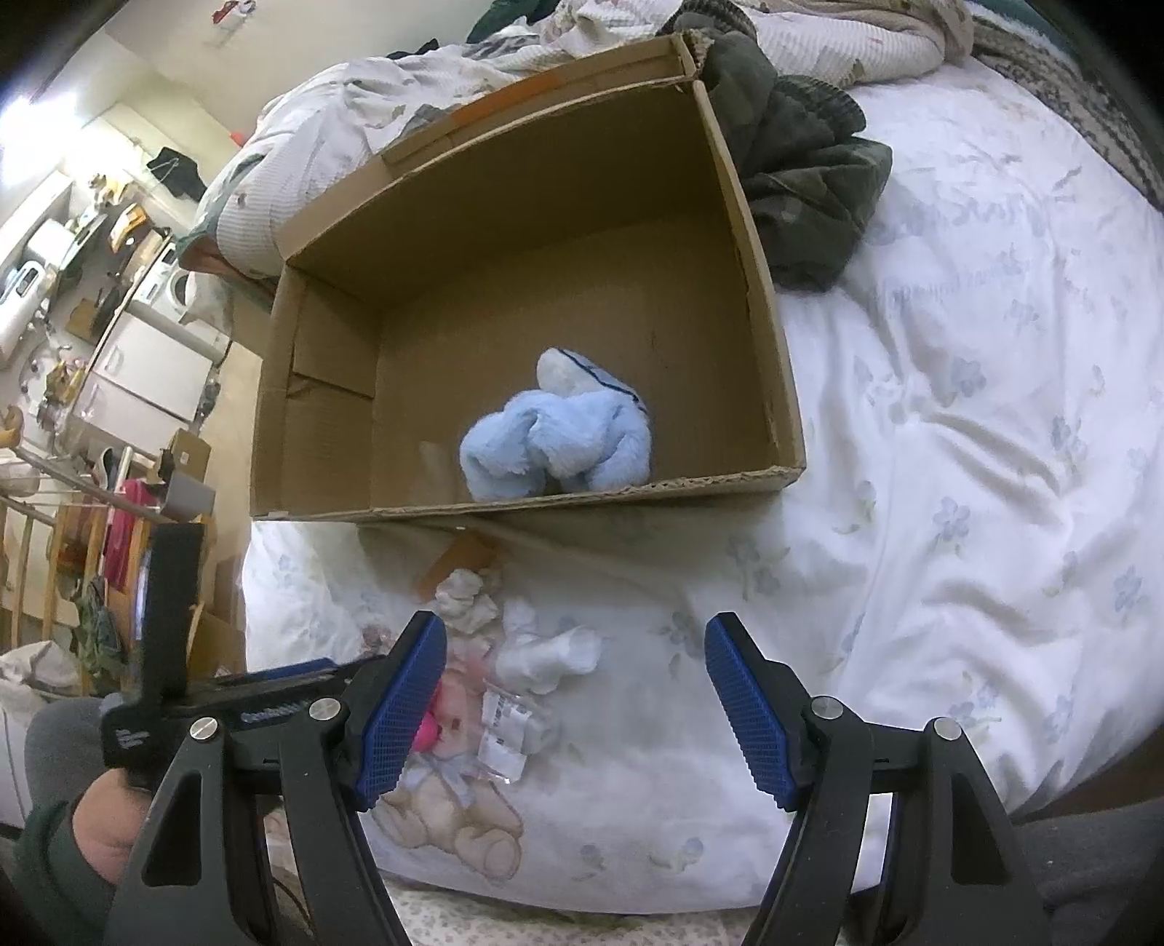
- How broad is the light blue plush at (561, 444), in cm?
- I'd say 8.2 cm.
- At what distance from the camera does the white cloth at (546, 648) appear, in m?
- 0.170 m or so.
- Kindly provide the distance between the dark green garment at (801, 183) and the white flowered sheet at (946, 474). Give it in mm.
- My estimate is 175 mm.
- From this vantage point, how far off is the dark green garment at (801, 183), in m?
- About 0.180 m from the camera.
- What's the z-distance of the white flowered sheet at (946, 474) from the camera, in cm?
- 16.4 cm, roughly.
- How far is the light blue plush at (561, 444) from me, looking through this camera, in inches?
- It's 6.8 in away.
